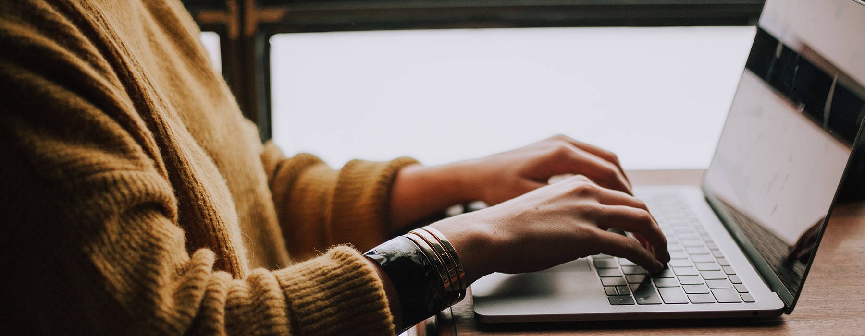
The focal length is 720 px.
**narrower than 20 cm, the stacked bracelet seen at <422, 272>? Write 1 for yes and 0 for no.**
1

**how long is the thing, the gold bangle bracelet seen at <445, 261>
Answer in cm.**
6.2 cm

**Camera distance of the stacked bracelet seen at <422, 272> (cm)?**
53.9 cm

